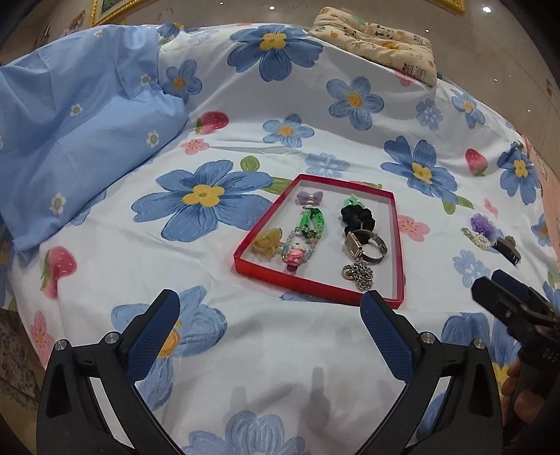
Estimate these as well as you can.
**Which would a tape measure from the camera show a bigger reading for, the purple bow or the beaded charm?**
The purple bow

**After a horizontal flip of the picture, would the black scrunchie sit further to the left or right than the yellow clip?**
Left

